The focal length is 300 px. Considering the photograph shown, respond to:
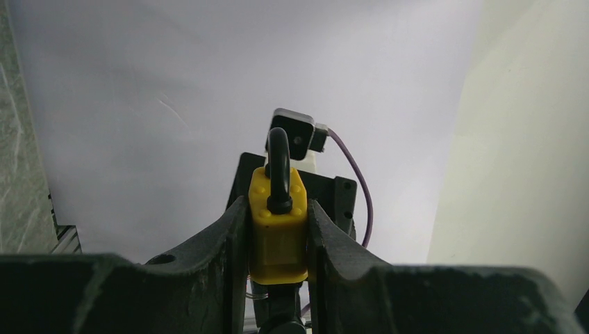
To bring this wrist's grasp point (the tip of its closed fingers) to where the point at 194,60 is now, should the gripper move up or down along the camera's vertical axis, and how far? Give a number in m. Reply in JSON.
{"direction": "up", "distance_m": 0.218}

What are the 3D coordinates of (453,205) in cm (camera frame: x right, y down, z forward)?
(51.3, 11.8, 95.6)

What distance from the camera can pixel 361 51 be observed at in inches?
24.48

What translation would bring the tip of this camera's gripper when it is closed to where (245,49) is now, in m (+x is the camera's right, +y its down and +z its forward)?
(-0.085, -0.243, 0.418)

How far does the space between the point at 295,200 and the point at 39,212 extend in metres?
0.557

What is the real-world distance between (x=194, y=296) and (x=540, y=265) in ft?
4.996

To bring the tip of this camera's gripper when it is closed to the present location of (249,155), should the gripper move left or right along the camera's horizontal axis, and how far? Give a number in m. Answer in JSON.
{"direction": "left", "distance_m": 0.033}

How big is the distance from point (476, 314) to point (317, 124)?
273 millimetres

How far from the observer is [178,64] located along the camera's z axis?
1.795 feet

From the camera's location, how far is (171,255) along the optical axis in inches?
3.10

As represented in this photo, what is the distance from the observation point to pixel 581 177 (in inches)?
40.55

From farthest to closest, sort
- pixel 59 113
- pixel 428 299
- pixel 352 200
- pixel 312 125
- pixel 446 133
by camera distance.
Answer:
1. pixel 446 133
2. pixel 59 113
3. pixel 312 125
4. pixel 352 200
5. pixel 428 299

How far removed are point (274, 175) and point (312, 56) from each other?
526mm

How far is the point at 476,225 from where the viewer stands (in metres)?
1.009

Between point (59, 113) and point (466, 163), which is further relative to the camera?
point (466, 163)

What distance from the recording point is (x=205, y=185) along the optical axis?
63.2 cm

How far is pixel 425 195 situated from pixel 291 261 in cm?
74.0

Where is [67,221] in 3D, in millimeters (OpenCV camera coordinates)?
(-451, 105, 591)

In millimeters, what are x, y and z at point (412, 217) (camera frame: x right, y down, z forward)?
(315, 129, 796)

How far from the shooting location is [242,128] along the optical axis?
24.13 inches

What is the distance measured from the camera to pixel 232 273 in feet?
0.272

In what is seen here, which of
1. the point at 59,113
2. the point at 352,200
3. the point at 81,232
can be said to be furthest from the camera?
the point at 81,232

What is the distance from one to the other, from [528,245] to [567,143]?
0.391 m

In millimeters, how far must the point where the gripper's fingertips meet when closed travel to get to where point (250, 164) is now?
119

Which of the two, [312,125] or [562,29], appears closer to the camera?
[312,125]

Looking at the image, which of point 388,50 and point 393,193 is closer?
point 388,50

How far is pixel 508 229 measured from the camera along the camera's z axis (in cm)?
104.8
